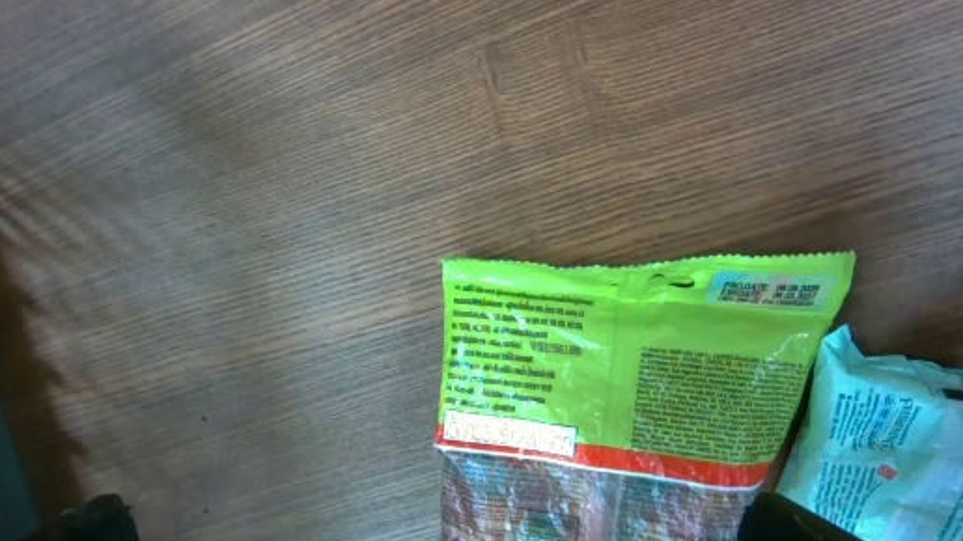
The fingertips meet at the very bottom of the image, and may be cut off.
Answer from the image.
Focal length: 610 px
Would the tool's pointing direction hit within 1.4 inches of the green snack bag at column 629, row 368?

no

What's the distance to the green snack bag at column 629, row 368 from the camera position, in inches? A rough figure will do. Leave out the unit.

9

